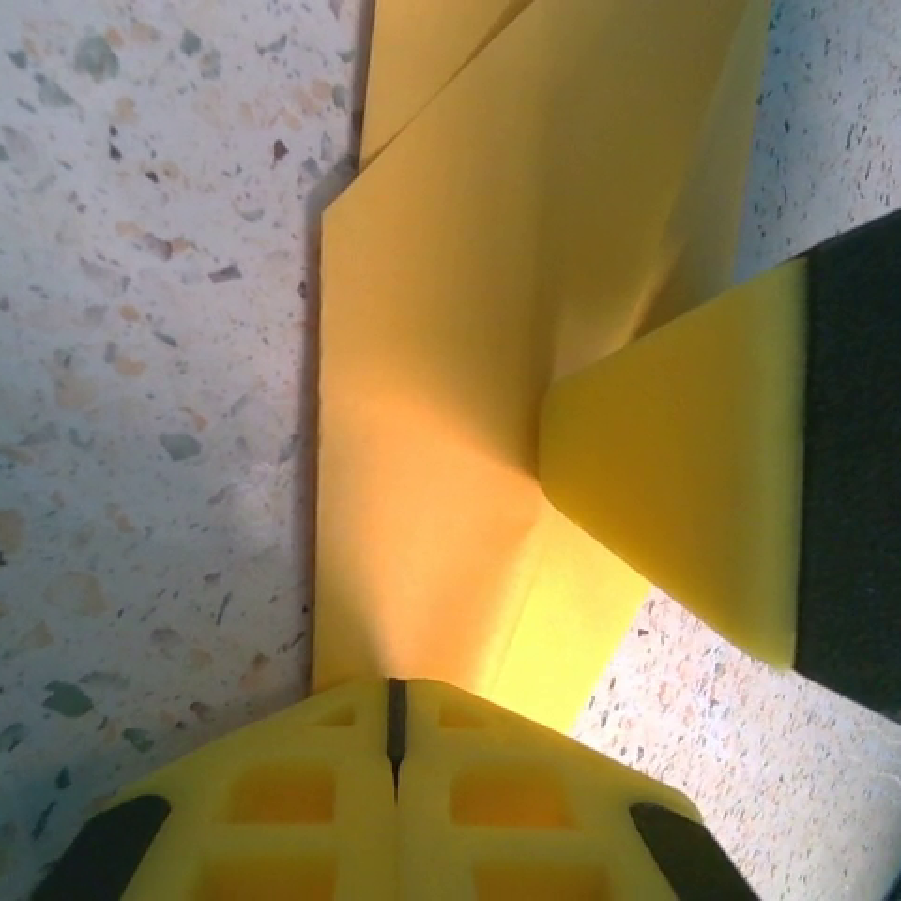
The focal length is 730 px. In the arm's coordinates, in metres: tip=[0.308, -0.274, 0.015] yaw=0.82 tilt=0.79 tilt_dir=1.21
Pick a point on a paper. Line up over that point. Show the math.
Paper: pixel (528, 220)
Spot straight below the gripper: (372, 702)
Error right in the picture ≈ 0.023 m
Error up in the picture ≈ 0.063 m
Picture right, in the arm's axes = (cos(yaw), sin(yaw)) = (cos(0.82), sin(0.82)) = (0.682, 0.731)
Picture up, in the arm's axes = (-sin(yaw), cos(yaw)) = (-0.731, 0.682)
Move = error right × picture right + error up × picture up = 0.023 × (0.682, 0.731) + 0.063 × (-0.731, 0.682) = (-0.030, 0.060) m
Target = tip + move = (0.308, -0.274) + (-0.030, 0.060) = (0.278, -0.214) m
Distance to move = √((-0.030)² + 0.060²) = 0.067 m
Lined up already (within 0.02 m)? 0.067 ≥ 0.02, so no
